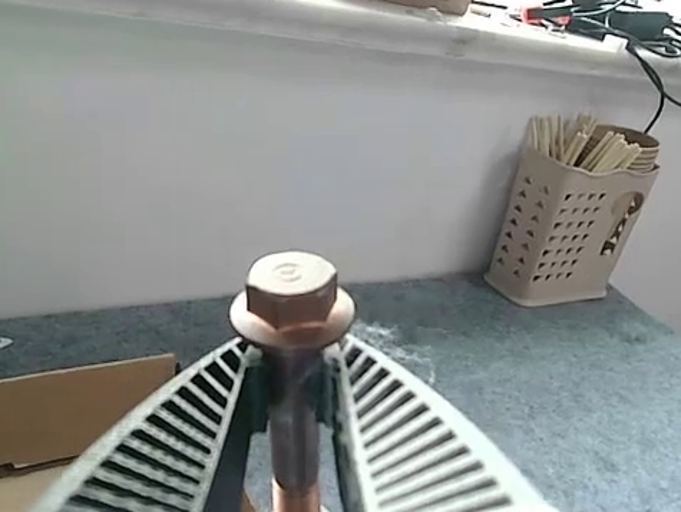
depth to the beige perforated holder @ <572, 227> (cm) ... 67
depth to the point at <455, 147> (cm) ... 64
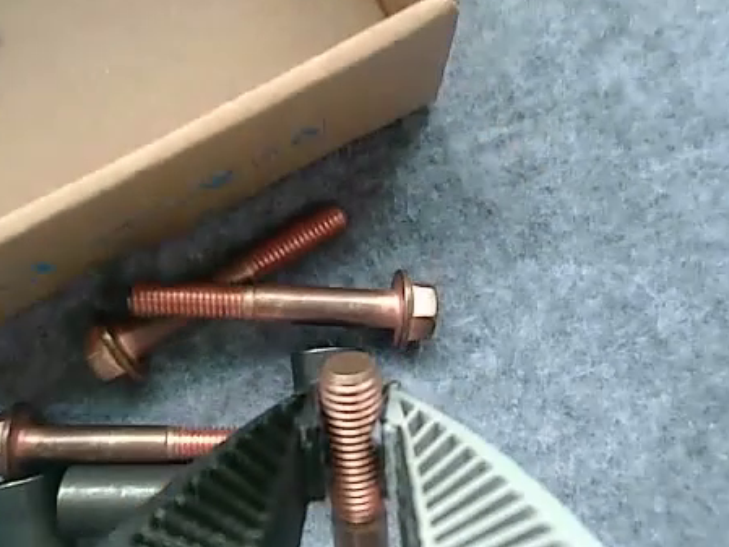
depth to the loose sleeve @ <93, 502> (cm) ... 17
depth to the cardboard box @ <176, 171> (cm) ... 16
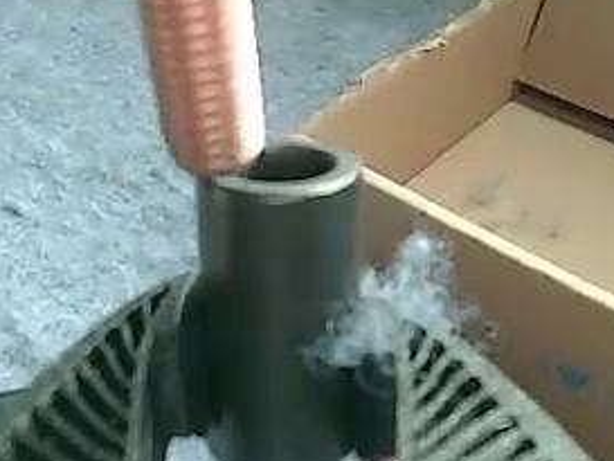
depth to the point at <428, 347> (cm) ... 11
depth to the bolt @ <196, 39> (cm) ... 9
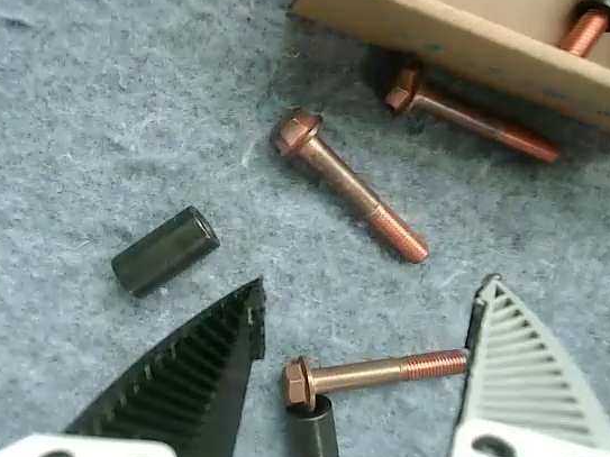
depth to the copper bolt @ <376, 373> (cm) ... 20
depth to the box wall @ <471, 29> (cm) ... 13
